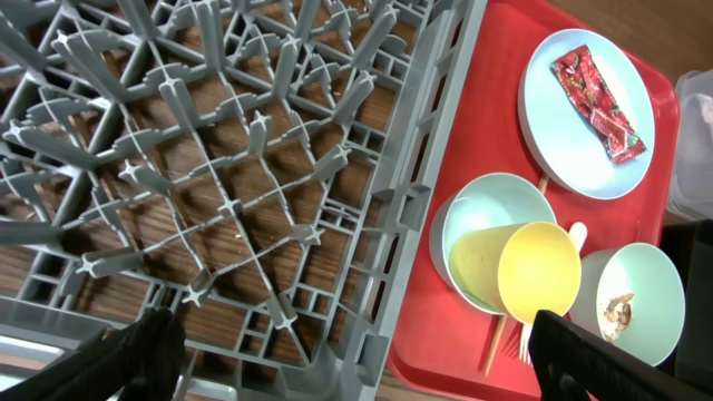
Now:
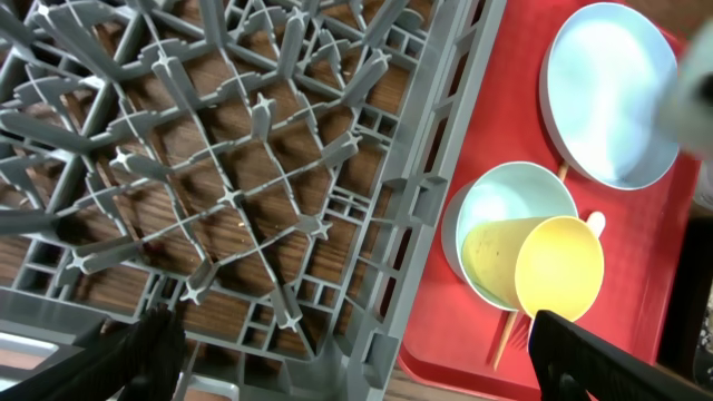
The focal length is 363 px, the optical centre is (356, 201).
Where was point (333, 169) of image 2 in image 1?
[325, 182]
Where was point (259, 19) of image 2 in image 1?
[255, 45]
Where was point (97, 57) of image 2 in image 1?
[106, 80]
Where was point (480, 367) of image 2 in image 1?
[472, 372]
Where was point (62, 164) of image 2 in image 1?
[69, 179]
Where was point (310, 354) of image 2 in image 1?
[305, 361]
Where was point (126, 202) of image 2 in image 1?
[128, 215]
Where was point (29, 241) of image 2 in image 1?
[35, 252]
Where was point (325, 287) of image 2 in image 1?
[319, 295]
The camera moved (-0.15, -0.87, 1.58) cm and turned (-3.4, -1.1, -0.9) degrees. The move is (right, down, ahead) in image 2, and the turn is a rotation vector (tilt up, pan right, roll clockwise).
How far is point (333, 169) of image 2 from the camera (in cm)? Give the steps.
Same point in image 1: (325, 182)
Lens distortion: small
Corrected for the turn = (325, 182) rotated by (3.4, 1.1, 0.9) degrees = (332, 160)
Shift in y = 160 - 169 = -9 px, too small to triangulate
Depth by eye ≈ 28.5 cm
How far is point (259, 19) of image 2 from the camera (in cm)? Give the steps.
Same point in image 1: (255, 45)
Lens distortion: small
Corrected for the turn = (255, 45) rotated by (3.4, 1.1, 0.9) degrees = (262, 18)
Shift in x = 262 - 259 = 3 px, too small to triangulate
Depth by eye ≈ 25.7 cm
